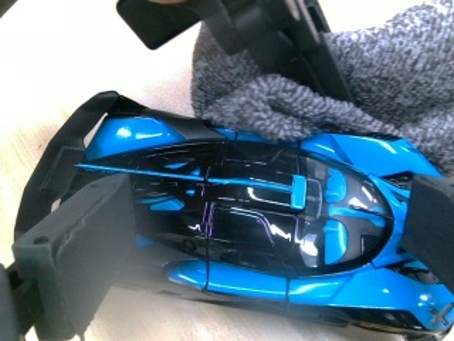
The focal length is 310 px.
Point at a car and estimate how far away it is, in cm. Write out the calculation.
Position in the image: (271, 216)
Edges: (245, 303), (274, 142)
Size in pixels = √((274 − 245)² + (303 − 142)²) = 164 px
True size ≈ 5.4 cm
Distance = focal length × true size ÷ size in pixels = 310 × 5.4 ÷ 164 = 10.2 cm
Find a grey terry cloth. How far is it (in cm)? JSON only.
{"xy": [443, 68], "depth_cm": 10.8}
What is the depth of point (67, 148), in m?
0.111
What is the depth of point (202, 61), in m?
0.115
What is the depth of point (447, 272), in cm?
7.0
